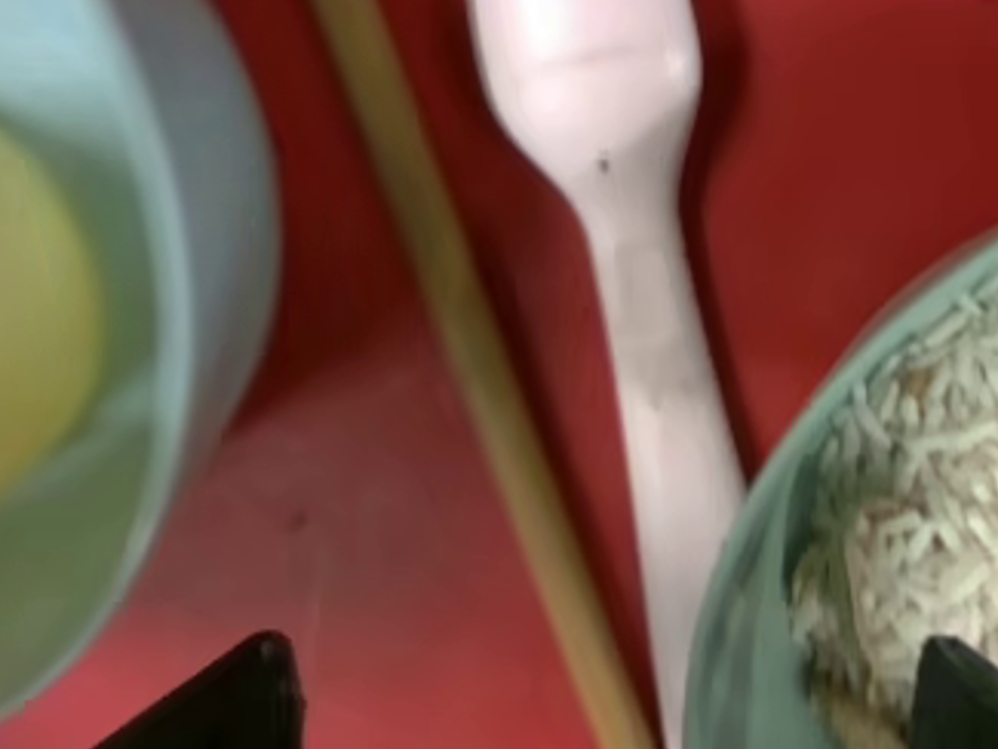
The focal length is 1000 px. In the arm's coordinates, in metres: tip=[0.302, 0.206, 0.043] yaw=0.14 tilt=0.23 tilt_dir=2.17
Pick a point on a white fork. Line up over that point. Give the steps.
White fork: pixel (584, 23)
Going straight down, the gripper lands at: (638, 495)
Error right in the picture ≈ -0.006 m
Error up in the picture ≈ 0.062 m
Picture right, in the arm's axes = (cos(yaw), sin(yaw)) = (cos(0.14), sin(0.14)) = (0.990, 0.140)
Picture up, in the arm's axes = (-sin(yaw), cos(yaw)) = (-0.140, 0.990)
Move = error right * picture right + error up * picture up = -0.006 * (0.990, 0.140) + 0.062 * (-0.140, 0.990) = (-0.015, 0.061) m
New position = tip + move = (0.302, 0.206) + (-0.015, 0.061) = (0.287, 0.267) m
Length of the move = sqrt((-0.015)^2 + 0.061^2) = 0.063 m
Lined up already (within 0.02 m)? 0.063 >= 0.02, so no
